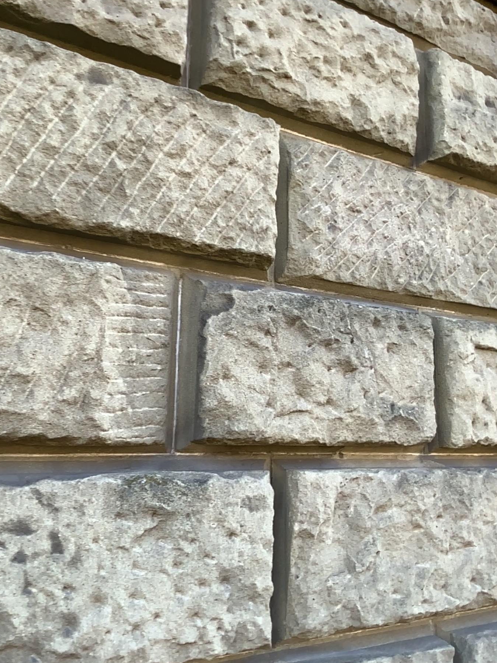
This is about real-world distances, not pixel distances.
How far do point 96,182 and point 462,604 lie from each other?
1.64 m

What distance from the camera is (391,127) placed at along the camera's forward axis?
2.01 metres

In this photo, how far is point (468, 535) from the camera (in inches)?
72.7

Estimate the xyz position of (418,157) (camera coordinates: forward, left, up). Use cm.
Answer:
(212, -62, 63)

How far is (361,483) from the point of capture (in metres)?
1.70

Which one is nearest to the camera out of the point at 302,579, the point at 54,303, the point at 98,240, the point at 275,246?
the point at 54,303

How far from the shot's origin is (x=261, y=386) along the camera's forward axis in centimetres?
155

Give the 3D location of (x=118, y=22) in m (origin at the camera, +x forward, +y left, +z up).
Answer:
(1.49, 0.34, 0.80)

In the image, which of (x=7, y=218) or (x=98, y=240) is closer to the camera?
(x=7, y=218)

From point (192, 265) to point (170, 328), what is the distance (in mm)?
192

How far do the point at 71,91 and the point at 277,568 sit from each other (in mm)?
1321

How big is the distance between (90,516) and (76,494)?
58mm

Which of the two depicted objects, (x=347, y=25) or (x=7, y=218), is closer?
(x=7, y=218)

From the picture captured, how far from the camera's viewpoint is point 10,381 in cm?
124

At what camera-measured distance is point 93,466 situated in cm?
136

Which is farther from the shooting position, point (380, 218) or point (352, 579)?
point (380, 218)

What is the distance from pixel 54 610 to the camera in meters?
1.22

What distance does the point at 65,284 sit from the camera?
1327 mm

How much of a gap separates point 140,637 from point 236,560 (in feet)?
0.89

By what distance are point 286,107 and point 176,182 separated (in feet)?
1.68

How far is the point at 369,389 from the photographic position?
174 cm

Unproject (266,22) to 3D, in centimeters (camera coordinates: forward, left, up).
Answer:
(174, -6, 93)

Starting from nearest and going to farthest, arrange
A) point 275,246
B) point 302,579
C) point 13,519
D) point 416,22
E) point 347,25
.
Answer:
point 13,519, point 302,579, point 275,246, point 347,25, point 416,22
